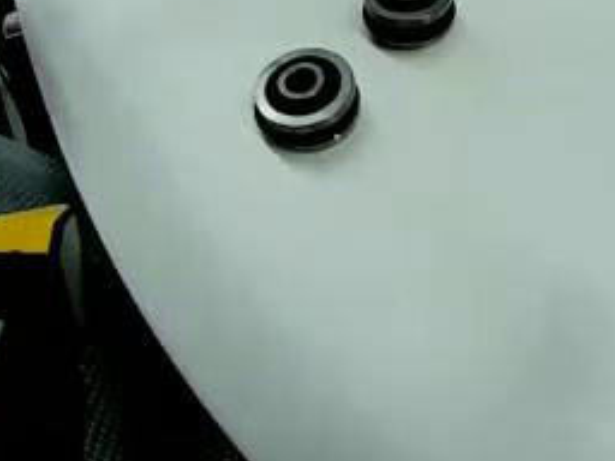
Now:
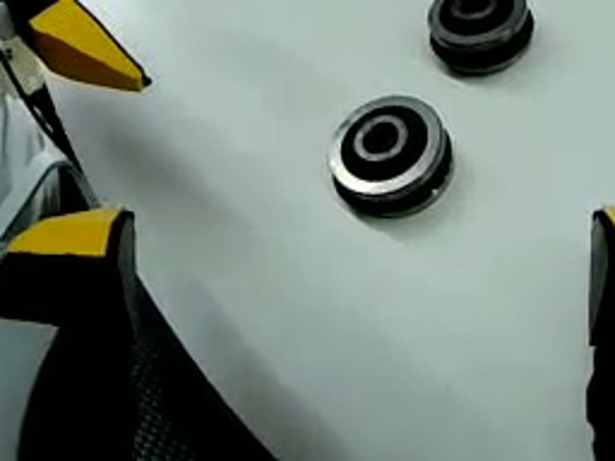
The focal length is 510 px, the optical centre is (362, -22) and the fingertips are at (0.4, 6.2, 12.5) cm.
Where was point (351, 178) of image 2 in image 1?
[269, 109]
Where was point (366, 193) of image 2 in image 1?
[278, 123]
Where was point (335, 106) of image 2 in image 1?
[267, 47]
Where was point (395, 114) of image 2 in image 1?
[317, 63]
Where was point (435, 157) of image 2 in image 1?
[343, 107]
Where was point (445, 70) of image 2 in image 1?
[368, 37]
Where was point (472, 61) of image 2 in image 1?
[393, 34]
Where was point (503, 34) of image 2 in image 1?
[425, 17]
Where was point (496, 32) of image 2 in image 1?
[419, 14]
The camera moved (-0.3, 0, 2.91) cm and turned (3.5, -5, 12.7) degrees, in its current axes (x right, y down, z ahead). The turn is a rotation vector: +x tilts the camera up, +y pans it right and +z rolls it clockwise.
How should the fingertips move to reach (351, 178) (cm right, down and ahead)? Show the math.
Match in image 1: (269, 109)
Lens distortion: too large to triangulate
Depth ≈ 16.1 cm
Right of the camera ≈ -0.4 cm
Down from the camera ≈ 6.7 cm
Offset = (right, down, depth) - fingertips = (-0.4, 6.7, 16.1) - (0.4, 6.2, 12.5) = (-0.8, 0.5, 3.6) cm
Would closing now pinch that exact spot? no
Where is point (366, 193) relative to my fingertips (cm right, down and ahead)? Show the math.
Match in image 1: (278, 123)
Lens distortion: too large to triangulate
Depth ≈ 15.5 cm
Right of the camera ≈ 0.1 cm
Down from the camera ≈ 7.0 cm
Offset = (right, down, depth) - fingertips = (0.1, 7.0, 15.5) - (0.4, 6.2, 12.5) = (-0.3, 0.8, 3.0) cm
Would closing now pinch that exact spot? no
